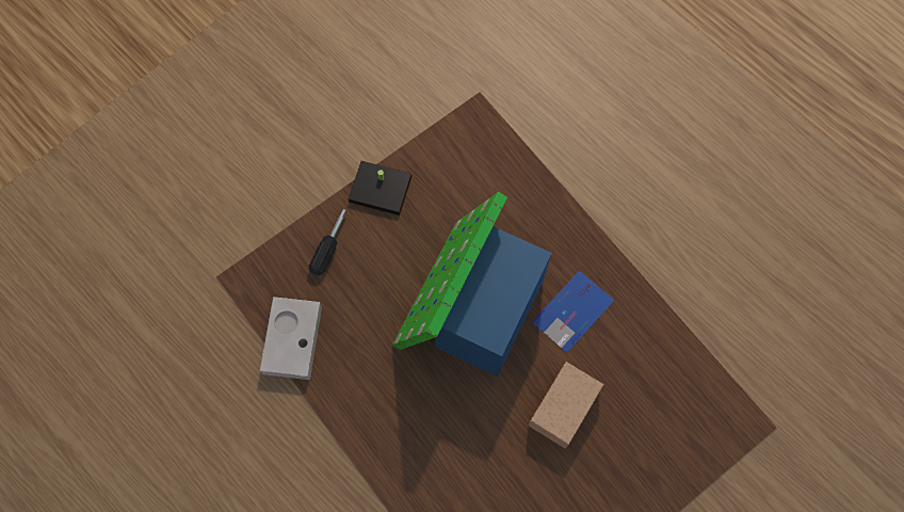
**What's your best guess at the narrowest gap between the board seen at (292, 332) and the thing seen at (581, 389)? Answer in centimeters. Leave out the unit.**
25.4

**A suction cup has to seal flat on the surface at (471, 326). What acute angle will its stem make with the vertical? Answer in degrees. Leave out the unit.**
0

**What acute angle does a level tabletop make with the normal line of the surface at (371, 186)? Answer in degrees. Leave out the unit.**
90

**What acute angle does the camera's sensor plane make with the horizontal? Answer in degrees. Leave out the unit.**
19

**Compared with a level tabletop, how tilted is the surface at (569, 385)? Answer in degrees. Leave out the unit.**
0

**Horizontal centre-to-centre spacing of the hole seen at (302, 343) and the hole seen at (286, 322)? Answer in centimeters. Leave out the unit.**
3.2

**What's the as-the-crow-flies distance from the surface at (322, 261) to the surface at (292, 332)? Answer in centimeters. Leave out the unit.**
9.0

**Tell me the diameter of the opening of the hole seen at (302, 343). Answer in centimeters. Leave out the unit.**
1.1

